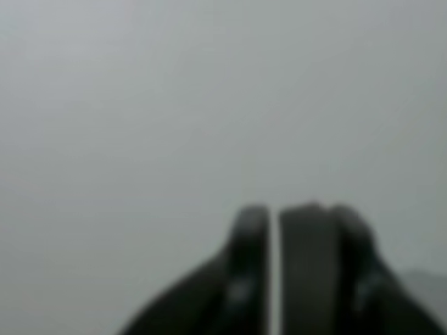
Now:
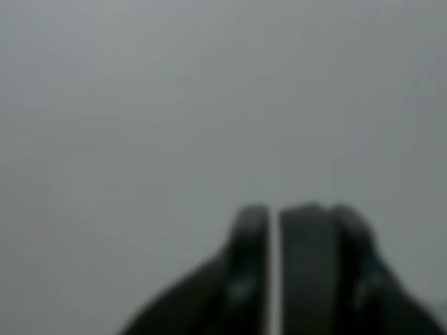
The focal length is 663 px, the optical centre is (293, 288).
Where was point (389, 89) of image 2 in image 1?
out of view
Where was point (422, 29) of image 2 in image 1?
out of view
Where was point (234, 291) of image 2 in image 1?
on the gripper
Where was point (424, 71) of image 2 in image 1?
out of view
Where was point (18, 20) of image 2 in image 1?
out of view
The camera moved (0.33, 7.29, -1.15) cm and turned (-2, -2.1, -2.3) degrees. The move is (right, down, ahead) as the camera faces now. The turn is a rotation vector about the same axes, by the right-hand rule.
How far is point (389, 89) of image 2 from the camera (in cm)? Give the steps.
In image 1: out of view, so can't triangulate
Estimated depth ~ 15.9 cm
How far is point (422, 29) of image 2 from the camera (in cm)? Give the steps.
In image 1: out of view, so can't triangulate
Estimated depth ~ 15.8 cm
